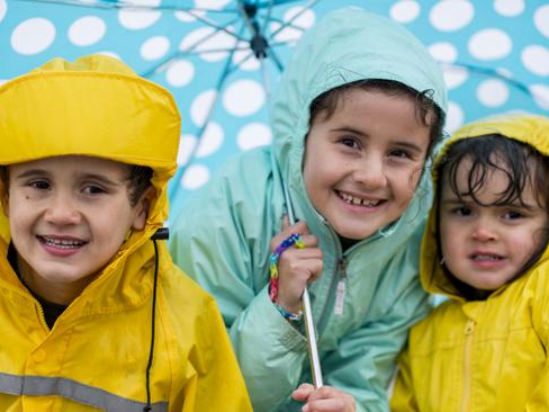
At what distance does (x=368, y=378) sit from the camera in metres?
3.04

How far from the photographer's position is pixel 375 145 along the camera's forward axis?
281 centimetres

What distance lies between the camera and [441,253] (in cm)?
318

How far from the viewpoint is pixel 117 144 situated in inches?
92.9

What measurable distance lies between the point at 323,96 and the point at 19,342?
3.95 ft

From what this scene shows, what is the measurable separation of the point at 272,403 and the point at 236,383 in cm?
25

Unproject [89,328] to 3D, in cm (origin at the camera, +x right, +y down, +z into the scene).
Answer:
(-53, 35, 260)

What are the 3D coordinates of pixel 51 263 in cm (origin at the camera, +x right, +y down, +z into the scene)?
(-60, 16, 243)

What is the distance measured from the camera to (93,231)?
7.98ft

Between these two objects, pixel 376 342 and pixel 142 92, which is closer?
pixel 142 92

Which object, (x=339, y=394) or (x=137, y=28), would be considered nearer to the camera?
(x=339, y=394)

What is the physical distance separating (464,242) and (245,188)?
0.75 meters

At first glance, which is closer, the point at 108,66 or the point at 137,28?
the point at 108,66

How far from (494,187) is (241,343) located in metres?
0.98

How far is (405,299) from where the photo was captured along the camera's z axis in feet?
10.5

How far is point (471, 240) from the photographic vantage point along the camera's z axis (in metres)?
3.04

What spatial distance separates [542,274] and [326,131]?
0.84 m

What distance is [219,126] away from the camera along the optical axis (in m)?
3.42

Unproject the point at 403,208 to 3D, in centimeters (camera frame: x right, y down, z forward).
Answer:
(42, 1, 293)

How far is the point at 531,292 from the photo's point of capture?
2926mm

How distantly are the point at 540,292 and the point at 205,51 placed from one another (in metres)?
1.41
